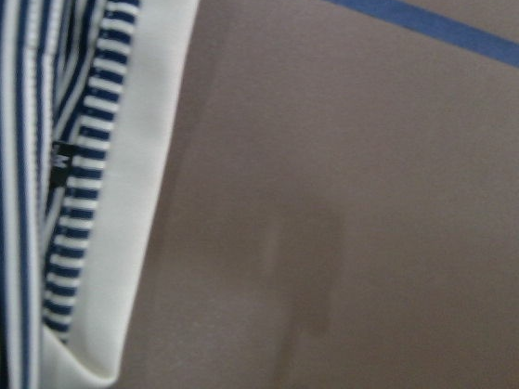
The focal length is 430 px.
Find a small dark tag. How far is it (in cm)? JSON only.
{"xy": [61, 152], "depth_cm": 14.3}
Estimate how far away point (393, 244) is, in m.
0.18
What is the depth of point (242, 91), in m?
0.16
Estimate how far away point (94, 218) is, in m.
0.15
